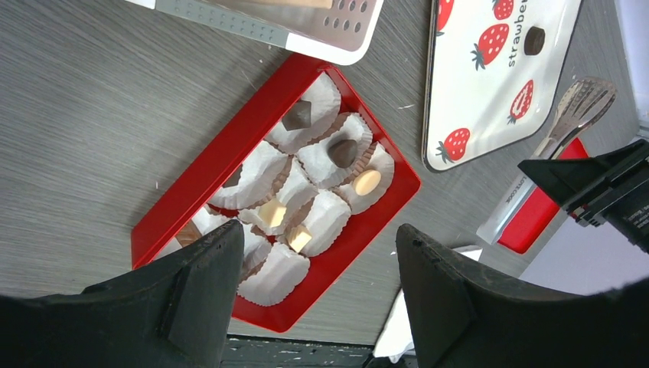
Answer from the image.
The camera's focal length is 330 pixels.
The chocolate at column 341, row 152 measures 3.2cm across.
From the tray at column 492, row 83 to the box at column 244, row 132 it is 35.9cm.
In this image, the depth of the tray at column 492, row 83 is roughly 45.3cm.
